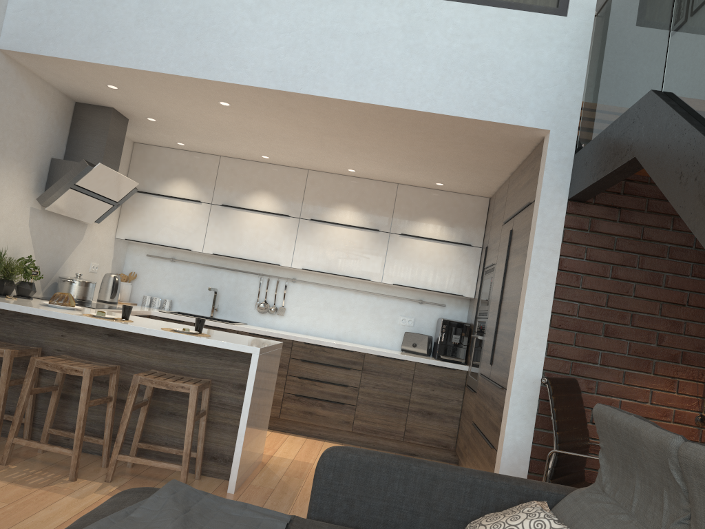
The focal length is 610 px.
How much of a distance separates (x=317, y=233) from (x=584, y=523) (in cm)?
412

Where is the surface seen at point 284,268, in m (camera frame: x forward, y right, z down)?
(6.04, -0.67, 0.04)

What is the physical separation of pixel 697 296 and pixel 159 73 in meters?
3.46

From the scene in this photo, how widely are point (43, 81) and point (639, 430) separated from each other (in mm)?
4364

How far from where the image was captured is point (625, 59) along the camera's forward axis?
10.1 ft

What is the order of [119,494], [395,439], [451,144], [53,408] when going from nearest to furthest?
[119,494], [53,408], [451,144], [395,439]

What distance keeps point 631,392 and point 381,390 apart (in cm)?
232

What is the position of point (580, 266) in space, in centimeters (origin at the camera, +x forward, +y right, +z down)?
(353, 131, 1)

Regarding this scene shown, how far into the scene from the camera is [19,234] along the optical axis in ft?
14.3

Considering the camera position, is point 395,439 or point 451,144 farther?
point 395,439

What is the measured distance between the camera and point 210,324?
17.8 feet

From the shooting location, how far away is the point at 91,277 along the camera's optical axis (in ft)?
18.1

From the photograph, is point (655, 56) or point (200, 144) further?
point (200, 144)

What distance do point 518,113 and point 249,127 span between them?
2072 millimetres

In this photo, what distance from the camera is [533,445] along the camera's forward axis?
3.46m

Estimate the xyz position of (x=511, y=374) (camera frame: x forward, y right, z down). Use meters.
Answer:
(3.56, 0.93, 0.64)

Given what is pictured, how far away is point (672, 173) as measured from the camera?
219 cm

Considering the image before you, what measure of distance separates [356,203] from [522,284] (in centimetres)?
239

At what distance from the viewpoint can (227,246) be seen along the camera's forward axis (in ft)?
18.9

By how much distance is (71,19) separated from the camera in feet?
12.5

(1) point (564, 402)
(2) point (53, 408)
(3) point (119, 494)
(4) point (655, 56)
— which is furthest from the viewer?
(2) point (53, 408)

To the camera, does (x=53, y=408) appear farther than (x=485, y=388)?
No

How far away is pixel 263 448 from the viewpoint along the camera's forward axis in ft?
14.1
